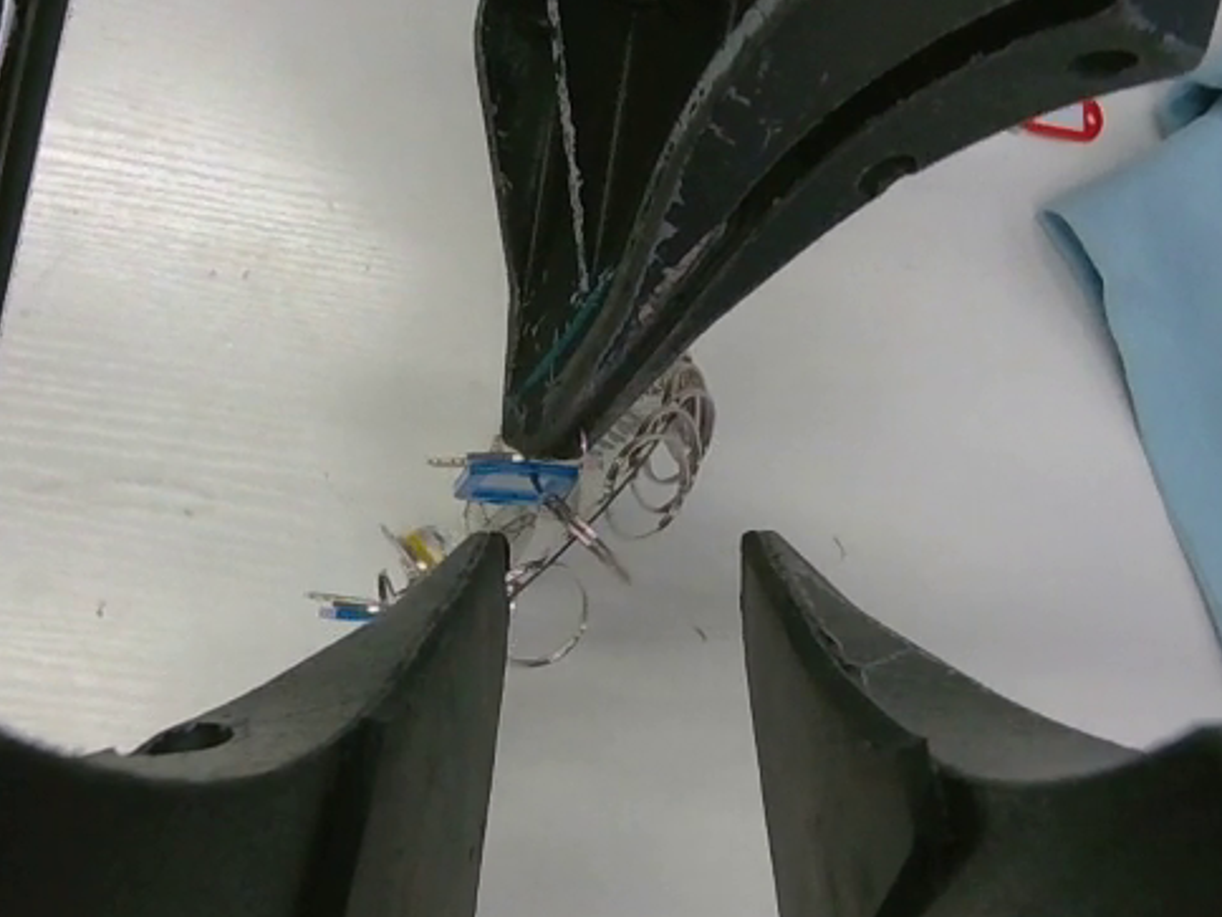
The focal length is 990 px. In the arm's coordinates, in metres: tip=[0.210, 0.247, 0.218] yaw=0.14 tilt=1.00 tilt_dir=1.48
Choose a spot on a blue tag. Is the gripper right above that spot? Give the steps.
Blue tag: pixel (496, 478)
Going straight down, the gripper lands at: (429, 526)
Gap right in the picture ≈ -0.013 m (measured in the arm's xy plane; from this camera angle, the point appears right of the landing spot)
Gap up in the picture ≈ 0.012 m
Picture right, in the arm's axes = (cos(yaw), sin(yaw)) = (cos(0.14), sin(0.14)) = (0.990, 0.140)
Picture up, in the arm's axes = (-sin(yaw), cos(yaw)) = (-0.140, 0.990)
Move = gap right · picture right + gap up · picture up = -0.013 · (0.990, 0.140) + 0.012 · (-0.140, 0.990) = (-0.015, 0.010) m
New position = tip + move = (0.210, 0.247) + (-0.015, 0.010) = (0.195, 0.257) m
Distance to move = √((-0.015)² + 0.010²) = 0.018 m
Lined up (within 0.02 m)? 0.018 < 0.02, so yes
